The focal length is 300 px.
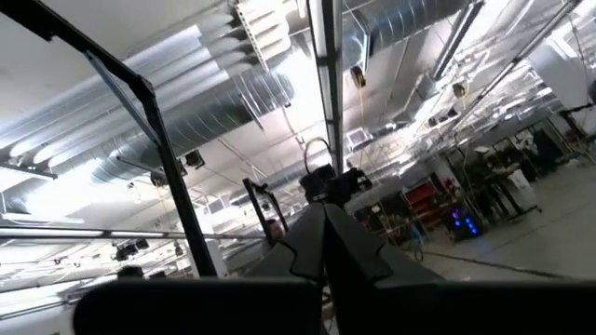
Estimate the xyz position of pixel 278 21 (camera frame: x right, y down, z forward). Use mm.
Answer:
(-133, -1081, 2264)

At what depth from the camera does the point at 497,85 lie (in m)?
5.018

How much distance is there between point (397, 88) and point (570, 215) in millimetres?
2890

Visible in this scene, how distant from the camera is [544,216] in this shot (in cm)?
443.3

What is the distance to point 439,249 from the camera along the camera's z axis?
4.981 meters

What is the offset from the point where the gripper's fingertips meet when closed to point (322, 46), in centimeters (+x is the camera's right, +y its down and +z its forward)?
(16.8, -83.9, 196.1)

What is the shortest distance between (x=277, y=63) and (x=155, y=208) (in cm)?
291.3

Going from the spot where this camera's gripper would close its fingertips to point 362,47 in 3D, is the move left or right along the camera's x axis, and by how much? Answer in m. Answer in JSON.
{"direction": "right", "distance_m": 0.614}

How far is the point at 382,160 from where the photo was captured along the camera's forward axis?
17.723 feet

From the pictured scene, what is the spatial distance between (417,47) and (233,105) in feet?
8.355

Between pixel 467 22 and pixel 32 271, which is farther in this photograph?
pixel 32 271

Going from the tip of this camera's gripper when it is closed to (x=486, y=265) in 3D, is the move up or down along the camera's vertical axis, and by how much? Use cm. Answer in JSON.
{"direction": "down", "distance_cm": 123.9}

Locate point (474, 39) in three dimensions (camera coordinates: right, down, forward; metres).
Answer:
(2.490, -1.767, 4.201)

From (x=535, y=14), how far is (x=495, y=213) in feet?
10.087

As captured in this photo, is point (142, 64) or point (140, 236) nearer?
point (142, 64)

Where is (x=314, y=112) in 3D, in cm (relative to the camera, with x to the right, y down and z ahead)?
(25.1, -76.4, 431.7)

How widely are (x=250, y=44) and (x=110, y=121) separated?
1258 millimetres

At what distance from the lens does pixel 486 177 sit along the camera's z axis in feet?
17.405

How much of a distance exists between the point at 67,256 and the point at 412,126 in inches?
227.27

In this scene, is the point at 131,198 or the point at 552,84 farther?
the point at 552,84

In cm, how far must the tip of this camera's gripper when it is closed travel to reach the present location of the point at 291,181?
521.5

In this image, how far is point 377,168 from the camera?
17.649 feet

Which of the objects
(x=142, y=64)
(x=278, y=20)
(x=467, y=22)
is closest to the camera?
(x=142, y=64)

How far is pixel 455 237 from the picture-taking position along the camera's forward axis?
514.4 centimetres

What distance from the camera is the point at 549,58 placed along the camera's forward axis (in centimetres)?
416.3

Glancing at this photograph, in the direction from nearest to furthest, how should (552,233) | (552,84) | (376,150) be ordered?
1. (552,233)
2. (552,84)
3. (376,150)

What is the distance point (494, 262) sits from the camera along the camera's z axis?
12.204 ft
